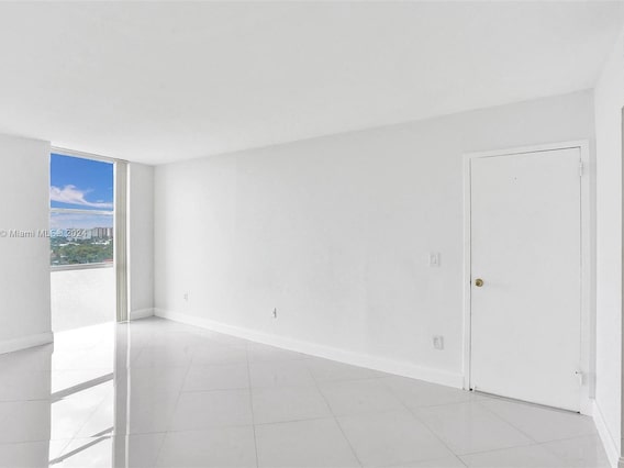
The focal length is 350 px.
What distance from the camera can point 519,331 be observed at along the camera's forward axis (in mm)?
3058

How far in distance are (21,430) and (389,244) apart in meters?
3.43

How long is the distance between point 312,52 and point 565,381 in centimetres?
314

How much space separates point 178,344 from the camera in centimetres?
447

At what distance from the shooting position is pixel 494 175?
124 inches

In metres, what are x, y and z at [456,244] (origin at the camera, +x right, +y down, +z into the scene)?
(1.35, 0.10, 3.34)

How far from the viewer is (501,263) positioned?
3.13 meters

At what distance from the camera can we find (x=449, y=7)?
179cm

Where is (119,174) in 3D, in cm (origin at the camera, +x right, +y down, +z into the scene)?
(-309, -96, 546)

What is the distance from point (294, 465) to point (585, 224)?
2.77 meters

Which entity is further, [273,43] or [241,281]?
[241,281]

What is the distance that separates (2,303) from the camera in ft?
13.1

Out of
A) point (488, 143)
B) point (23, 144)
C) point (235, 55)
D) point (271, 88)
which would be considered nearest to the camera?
point (235, 55)

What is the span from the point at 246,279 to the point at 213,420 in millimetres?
2296

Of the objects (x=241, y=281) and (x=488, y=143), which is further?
(x=241, y=281)

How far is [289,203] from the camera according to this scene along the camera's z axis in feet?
14.4

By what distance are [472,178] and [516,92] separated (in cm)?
75

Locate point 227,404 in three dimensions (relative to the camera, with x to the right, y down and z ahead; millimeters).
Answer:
(-707, 1431, 2898)

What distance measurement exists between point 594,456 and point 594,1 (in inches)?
104

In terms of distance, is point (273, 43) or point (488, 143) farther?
point (488, 143)

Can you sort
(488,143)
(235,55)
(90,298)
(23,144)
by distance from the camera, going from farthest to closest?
(90,298)
(23,144)
(488,143)
(235,55)

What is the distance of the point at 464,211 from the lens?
3.29 m

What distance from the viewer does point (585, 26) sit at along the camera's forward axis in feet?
6.54
